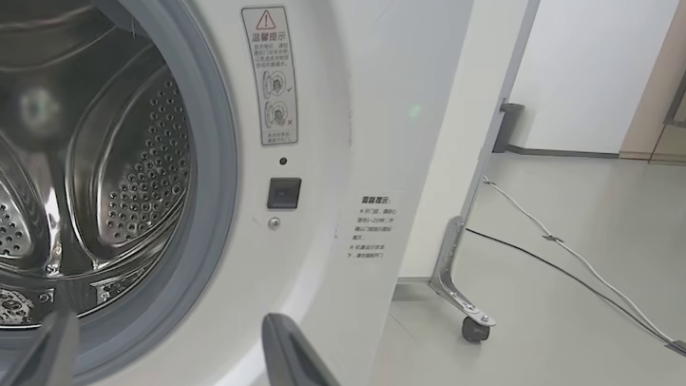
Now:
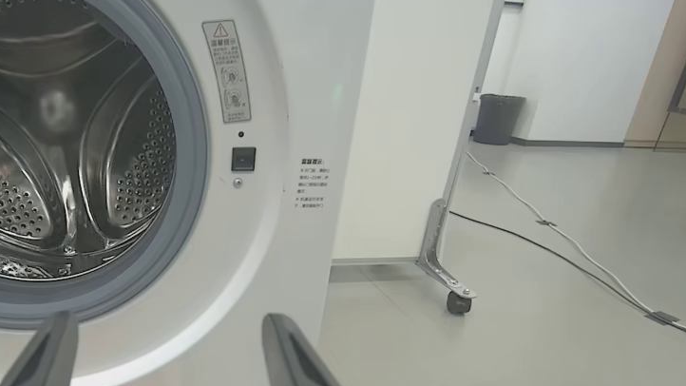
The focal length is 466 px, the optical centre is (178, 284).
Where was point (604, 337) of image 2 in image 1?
[626, 369]
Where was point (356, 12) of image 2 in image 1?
[453, 4]
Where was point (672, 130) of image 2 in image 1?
[667, 143]
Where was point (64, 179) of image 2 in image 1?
[47, 191]
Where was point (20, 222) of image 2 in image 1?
out of view
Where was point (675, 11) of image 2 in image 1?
[676, 23]
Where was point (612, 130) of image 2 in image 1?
[608, 141]
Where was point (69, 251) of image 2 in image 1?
[52, 272]
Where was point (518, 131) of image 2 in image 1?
[515, 139]
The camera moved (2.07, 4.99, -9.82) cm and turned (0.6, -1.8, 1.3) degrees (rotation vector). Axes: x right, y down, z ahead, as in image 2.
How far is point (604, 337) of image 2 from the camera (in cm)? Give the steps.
In image 1: (626, 369)
Lens distortion: too large to triangulate
Depth by eye ≈ 99.1 cm
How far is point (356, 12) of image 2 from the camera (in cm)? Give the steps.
In image 1: (453, 4)
Lens distortion: too large to triangulate
Depth by eye ≈ 34.0 cm
